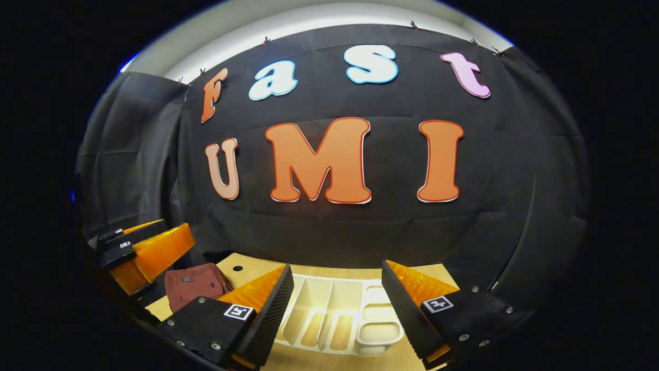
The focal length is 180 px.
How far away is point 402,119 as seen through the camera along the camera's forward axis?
0.484 metres

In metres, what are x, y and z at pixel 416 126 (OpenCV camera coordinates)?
(0.275, -0.216, 0.476)

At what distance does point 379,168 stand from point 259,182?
453 millimetres

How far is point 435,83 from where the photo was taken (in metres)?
0.429

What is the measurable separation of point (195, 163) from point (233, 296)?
100.8cm

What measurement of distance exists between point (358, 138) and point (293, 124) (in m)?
0.231

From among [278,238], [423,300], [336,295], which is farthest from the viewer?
[278,238]

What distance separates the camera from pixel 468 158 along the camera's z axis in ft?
1.491

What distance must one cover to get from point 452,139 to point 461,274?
28.79 inches

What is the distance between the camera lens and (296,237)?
0.689 metres

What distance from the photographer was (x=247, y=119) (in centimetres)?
63.1

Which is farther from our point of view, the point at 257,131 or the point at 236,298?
the point at 257,131

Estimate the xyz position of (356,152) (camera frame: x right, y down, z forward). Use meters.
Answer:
(0.083, -0.116, 0.528)

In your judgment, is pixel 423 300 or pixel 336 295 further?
pixel 336 295

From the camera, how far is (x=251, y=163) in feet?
2.131

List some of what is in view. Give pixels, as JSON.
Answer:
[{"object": "pale wood-grain table", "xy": [328, 368]}]

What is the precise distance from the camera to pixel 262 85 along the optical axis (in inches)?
23.88

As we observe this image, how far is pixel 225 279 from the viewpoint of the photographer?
506 millimetres
